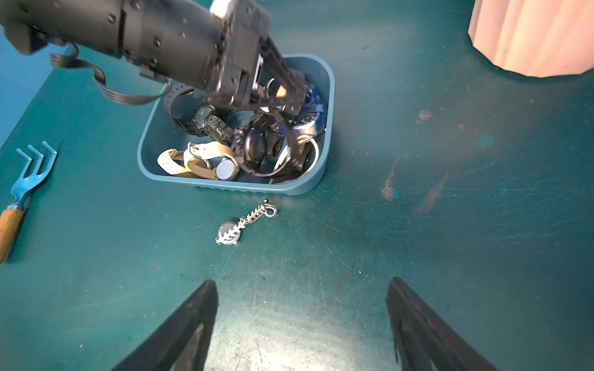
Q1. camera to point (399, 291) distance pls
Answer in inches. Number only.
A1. 3.4

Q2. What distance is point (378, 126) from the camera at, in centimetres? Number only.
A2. 27.8

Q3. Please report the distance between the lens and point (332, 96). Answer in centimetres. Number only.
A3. 23.0

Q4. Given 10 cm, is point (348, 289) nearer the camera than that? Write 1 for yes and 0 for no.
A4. 0

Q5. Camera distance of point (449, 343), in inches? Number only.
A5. 2.4

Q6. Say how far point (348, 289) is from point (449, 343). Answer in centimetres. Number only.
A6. 17.4

